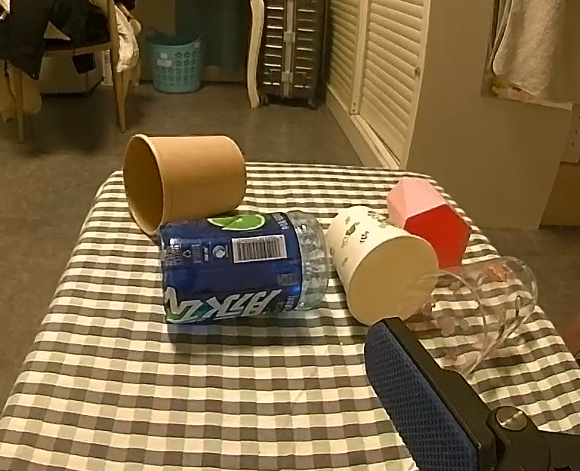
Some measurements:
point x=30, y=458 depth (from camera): 20 cm
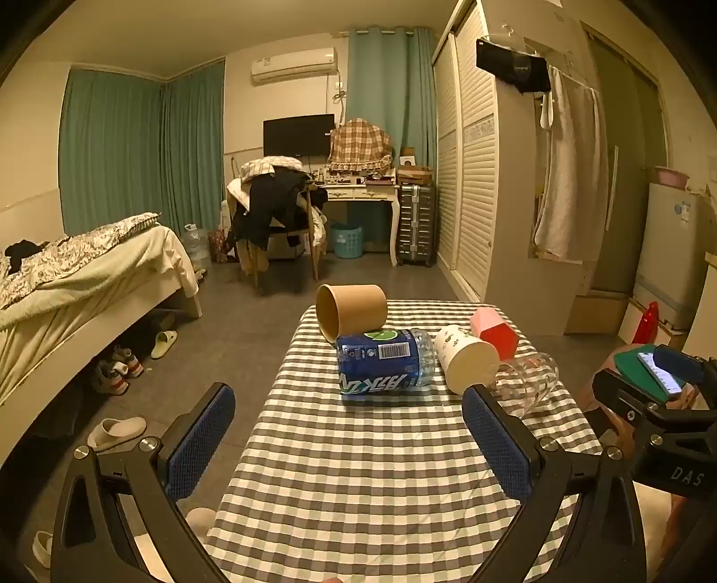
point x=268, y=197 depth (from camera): 148 cm
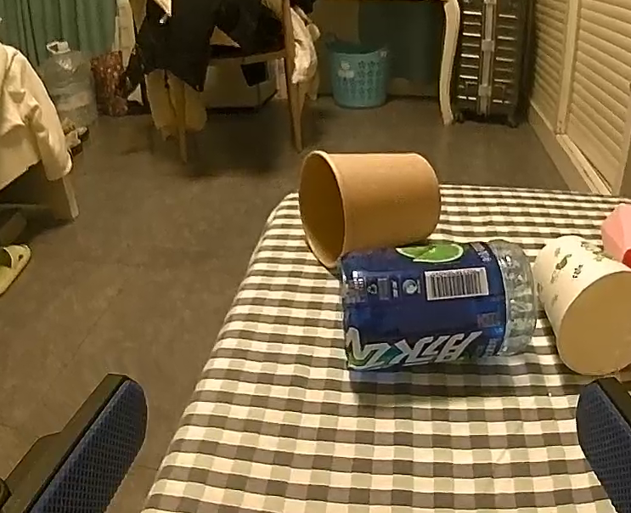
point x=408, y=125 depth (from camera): 231 cm
